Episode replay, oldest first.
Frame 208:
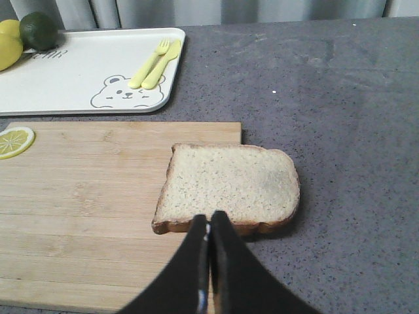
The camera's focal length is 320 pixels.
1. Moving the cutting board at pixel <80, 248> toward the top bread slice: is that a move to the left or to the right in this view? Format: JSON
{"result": "right"}
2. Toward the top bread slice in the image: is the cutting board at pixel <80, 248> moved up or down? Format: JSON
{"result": "up"}
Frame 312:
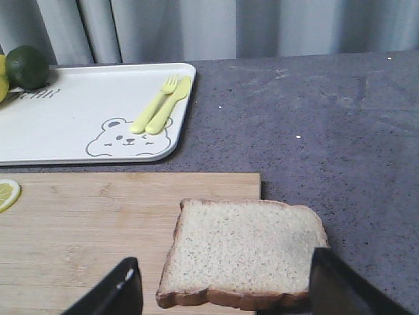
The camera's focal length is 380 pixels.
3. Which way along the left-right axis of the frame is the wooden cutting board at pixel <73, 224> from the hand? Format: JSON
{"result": "left"}
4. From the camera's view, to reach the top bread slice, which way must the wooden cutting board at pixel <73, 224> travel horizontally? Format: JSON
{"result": "right"}
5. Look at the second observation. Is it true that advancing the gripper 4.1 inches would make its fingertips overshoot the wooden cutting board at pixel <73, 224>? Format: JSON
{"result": false}
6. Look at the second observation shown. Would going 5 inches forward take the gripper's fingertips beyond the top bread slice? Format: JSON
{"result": false}
